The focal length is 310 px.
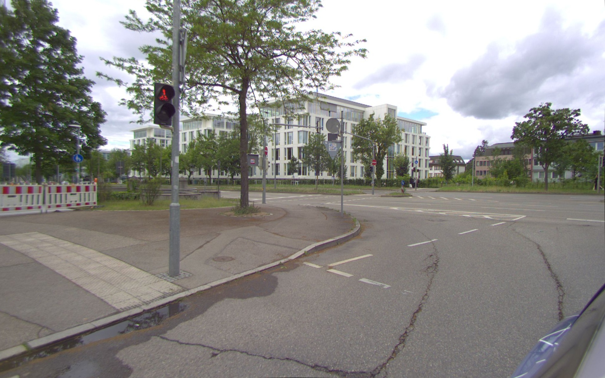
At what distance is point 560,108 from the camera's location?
32.5 m

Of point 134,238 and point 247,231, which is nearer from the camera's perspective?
point 134,238

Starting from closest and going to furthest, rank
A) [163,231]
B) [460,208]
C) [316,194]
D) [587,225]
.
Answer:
[163,231], [587,225], [460,208], [316,194]

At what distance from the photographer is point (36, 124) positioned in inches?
774

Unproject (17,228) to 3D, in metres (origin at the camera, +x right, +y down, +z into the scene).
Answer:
(-7.10, 1.05, 7.90)

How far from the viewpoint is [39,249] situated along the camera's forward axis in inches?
230

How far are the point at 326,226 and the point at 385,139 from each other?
3648 centimetres

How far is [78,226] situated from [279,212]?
7.19 m

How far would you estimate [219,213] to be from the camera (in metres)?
12.2

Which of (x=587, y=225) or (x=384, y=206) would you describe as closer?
(x=587, y=225)

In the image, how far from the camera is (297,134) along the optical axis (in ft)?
233

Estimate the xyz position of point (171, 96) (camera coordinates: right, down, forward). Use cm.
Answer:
(-192, -129, 474)

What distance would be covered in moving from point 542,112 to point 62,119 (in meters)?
42.4

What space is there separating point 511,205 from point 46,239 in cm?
2179

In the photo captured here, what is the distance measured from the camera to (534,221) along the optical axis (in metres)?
12.1

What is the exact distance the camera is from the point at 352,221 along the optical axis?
10982 millimetres

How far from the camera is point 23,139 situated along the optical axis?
1823 cm

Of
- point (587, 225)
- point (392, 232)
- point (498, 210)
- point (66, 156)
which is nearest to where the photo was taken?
point (392, 232)

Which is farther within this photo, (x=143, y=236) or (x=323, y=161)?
(x=323, y=161)

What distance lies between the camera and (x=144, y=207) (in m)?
14.0

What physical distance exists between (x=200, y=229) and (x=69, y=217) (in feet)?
17.2

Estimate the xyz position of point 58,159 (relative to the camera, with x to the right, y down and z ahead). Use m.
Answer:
(-15.32, -1.59, 19.94)

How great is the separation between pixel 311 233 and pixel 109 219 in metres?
6.60
